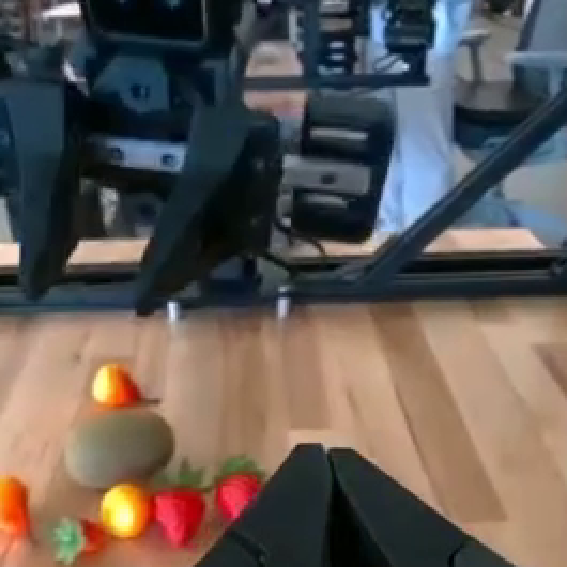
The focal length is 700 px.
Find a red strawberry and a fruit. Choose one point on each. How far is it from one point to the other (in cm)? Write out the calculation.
Red strawberry: pixel (240, 480), depth ≈ 43.7 cm
Fruit: pixel (125, 503), depth ≈ 42.3 cm
Offset in the image plane ≈ 7.1 cm
Depth offset = 43.7 - 42.3 = 1.4 cm
Straight-line distance = √(offset in the image plane² + depth offset²) = √(7.1² + 1.4²) = 7.2 cm
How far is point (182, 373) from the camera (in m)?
0.60
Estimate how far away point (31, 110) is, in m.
0.24
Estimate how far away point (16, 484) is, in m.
0.44
